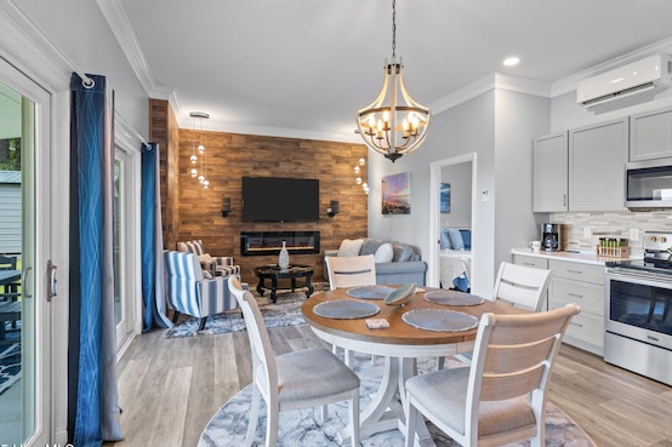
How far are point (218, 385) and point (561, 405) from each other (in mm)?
2362

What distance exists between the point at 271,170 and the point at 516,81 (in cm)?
414

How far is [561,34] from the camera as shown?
304cm

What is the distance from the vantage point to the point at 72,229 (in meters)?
2.10

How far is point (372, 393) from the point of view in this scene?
2.63 metres

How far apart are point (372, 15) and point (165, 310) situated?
361 cm

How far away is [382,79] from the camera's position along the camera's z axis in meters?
4.18

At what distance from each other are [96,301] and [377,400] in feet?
5.36

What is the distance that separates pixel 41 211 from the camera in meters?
1.95

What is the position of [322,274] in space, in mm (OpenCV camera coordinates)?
(-248, 939, 6994)

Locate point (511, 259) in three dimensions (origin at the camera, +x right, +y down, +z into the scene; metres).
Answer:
(1.93, 0.40, 4.07)

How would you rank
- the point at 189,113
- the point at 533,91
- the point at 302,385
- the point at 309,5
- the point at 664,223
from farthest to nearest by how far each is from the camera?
the point at 189,113 > the point at 533,91 > the point at 664,223 > the point at 309,5 > the point at 302,385

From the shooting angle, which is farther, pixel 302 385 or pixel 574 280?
pixel 574 280

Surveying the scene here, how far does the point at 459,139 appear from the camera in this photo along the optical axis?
462cm

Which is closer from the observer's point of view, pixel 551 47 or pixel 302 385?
pixel 302 385

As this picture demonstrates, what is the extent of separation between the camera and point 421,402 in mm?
1678

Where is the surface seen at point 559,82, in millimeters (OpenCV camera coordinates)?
(2495, -1567, 4048)

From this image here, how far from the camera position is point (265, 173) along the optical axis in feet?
21.7

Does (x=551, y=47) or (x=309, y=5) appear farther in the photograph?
(x=551, y=47)

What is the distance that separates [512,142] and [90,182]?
3.91 m

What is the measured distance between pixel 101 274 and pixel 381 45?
281cm

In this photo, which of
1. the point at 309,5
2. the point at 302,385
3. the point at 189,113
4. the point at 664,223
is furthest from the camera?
the point at 189,113

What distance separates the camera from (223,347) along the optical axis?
11.9ft
